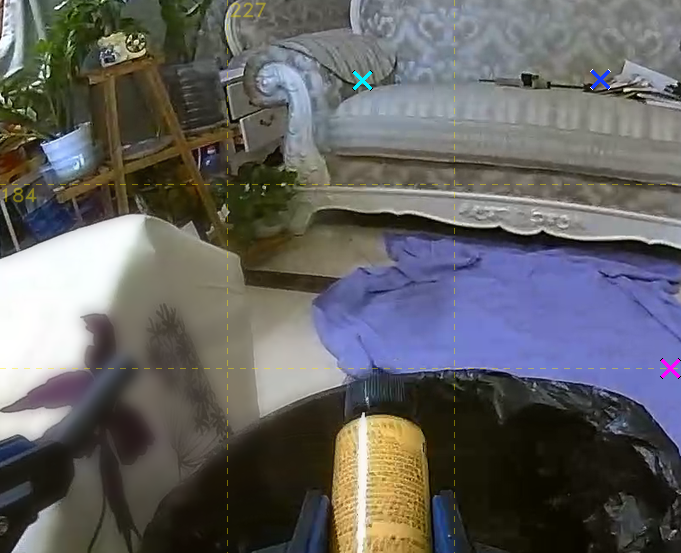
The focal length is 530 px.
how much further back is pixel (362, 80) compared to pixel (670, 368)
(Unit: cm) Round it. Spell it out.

eighty-three centimetres

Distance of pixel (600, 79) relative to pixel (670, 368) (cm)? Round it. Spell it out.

one hundred twenty-four centimetres

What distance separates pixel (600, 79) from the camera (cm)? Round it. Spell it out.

one hundred seventy-six centimetres

